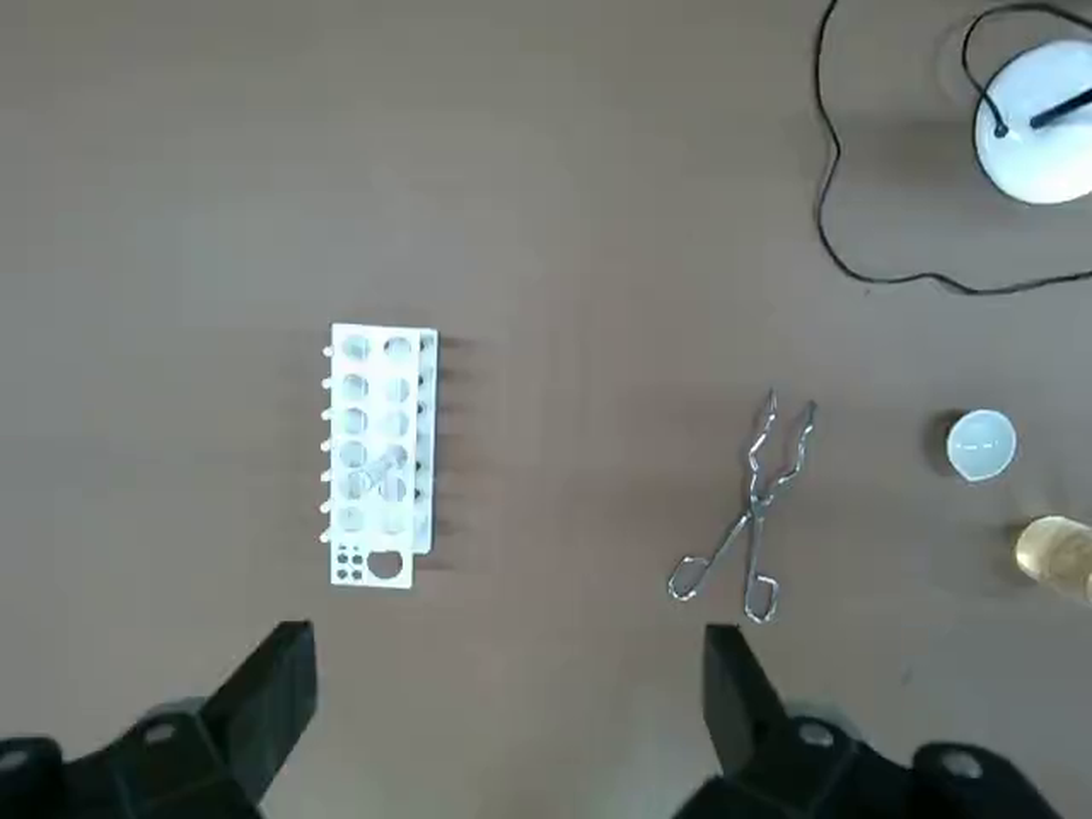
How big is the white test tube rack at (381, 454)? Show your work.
Actual size ≈ 22.0 cm
Edge pixels: (375, 585), (382, 326)
Size in the image = √((382 − 375)² + (585 − 326)²) = 259 px
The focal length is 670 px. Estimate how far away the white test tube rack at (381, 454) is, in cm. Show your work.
Depth = focal length × actual size / size in the image = 670 × 22.0 / 259 = 56.9 cm
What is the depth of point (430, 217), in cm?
61.8
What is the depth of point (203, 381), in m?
0.639
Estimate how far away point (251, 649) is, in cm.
67.7
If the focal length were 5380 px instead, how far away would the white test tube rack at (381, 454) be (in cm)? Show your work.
Depth = focal length × actual size / size in the image = 5380 × 22.0 / 259 = 457.0 cm
